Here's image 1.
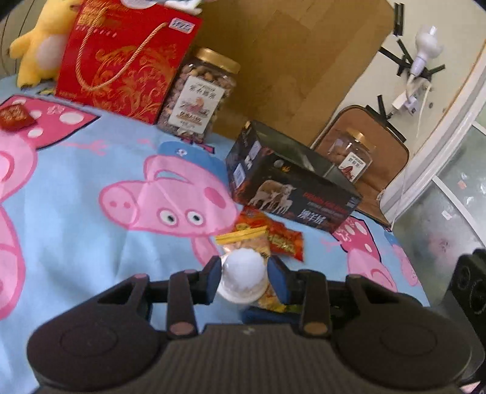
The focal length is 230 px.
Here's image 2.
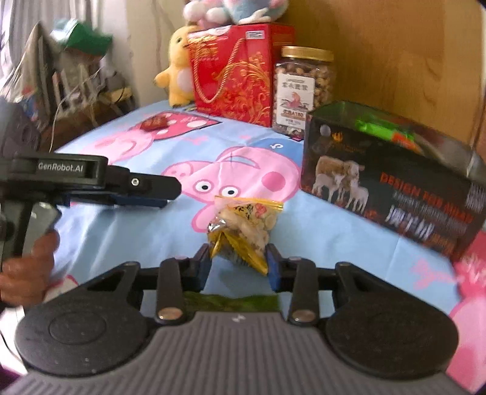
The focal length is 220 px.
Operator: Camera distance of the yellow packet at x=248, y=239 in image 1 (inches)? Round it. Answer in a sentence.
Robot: It's about 9 in away.
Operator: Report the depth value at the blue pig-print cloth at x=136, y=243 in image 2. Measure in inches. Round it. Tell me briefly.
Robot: About 7 in.
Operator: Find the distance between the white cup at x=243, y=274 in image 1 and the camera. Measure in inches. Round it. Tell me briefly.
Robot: Close to 6 in.
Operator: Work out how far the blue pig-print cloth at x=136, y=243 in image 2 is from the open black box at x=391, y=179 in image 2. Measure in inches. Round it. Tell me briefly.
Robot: Approximately 9 in.
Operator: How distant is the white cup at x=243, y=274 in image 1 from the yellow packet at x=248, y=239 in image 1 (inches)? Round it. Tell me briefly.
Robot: Close to 3 in.
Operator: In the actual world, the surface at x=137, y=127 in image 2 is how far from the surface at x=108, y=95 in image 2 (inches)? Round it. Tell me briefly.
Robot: roughly 12 in
